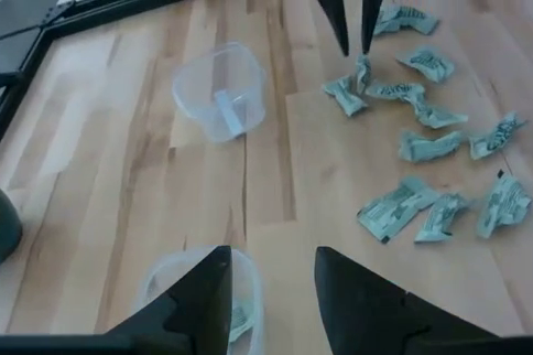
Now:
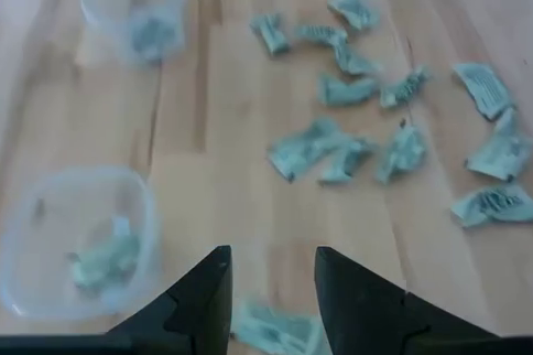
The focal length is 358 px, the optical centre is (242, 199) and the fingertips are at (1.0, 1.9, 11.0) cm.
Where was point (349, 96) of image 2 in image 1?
[436, 151]
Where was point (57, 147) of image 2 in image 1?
[163, 226]
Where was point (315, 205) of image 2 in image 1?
[416, 266]
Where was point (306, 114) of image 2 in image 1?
[392, 173]
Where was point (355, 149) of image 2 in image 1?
[450, 205]
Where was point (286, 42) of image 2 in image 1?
[362, 104]
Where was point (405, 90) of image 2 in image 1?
[498, 139]
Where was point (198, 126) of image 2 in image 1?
[286, 195]
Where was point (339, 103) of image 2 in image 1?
[426, 159]
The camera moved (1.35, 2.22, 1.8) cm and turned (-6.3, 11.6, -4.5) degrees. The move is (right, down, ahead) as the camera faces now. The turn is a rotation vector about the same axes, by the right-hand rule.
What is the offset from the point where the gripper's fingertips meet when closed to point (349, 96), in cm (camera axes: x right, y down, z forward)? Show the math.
In image 1: (436, 151)
Lens distortion: small
Without the rotation = (436, 151) rotated by (6.3, -11.6, 4.5) degrees = (357, 128)
Parallax in y = 128 − 96 = 32 px
Pixels from centre = 128 − 199 = -71 px
Depth = (focal length × move down − pixels from centre × move ahead) / parallax = (358 × 2.22 − (-71) × 1.8) / 32 = (794.76 − (-127.8)) / 32 = 922.56 / 32 = 28.8 cm
Right of the camera = (x − centre x) × depth / focal length = (349 − 242) × 28.8 / 358 = 8.6 cm
Down from the camera = (y − centre y) × depth / focal length = (96 − 199) × 28.8 / 358 = -8.3 cm
From the fingertips = (right, down, depth) − fingertips = (8.6, -8.3, 28.8) − (1.0, 1.9, 11.0) = (7.6, -10.2, 17.8) cm
Between the fingers? no
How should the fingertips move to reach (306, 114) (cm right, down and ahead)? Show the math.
In image 1: (392, 173)
Lens distortion: small
Without the rotation = (392, 173) rotated by (6.3, -11.6, 4.5) degrees = (317, 144)
Parallax in y = 144 − 114 = 30 px
Pixels from centre = 144 − 199 = -55 px
Depth = (focal length × move down − pixels from centre × move ahead) / parallax = (358 × 2.22 − (-55) × 1.8) / 30 = (794.76 − (-99)) / 30 = 893.76 / 30 = 29.8 cm
Right of the camera = (x − centre x) × depth / focal length = (306 − 242) × 29.8 / 358 = 5.3 cm
Down from the camera = (y − centre y) × depth / focal length = (114 − 199) × 29.8 / 358 = -7.1 cm
From the fingertips = (right, down, depth) − fingertips = (5.3, -7.1, 29.8) − (1.0, 1.9, 11.0) = (4.3, -9.0, 18.8) cm
Between the fingers? no
